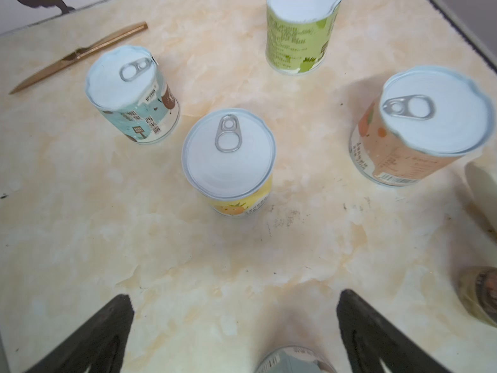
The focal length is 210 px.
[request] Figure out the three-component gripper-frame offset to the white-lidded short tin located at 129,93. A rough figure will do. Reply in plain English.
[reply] 10cm to the left, 7cm up and 15cm forward in the hand's frame.
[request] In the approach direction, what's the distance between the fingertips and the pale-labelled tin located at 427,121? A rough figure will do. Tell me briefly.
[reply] 9cm ahead.
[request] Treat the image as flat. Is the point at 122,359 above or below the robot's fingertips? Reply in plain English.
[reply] In the image, the point at 122,359 is below the robot's fingertips.
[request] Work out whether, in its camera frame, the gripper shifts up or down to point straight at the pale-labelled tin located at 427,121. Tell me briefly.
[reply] In the picture, up.
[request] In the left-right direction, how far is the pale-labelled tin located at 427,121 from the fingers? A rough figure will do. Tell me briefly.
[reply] 14cm to the right or so.
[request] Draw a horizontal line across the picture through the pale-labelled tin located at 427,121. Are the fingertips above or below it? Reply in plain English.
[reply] In the picture, the fingertips are below the pale-labelled tin located at 427,121.
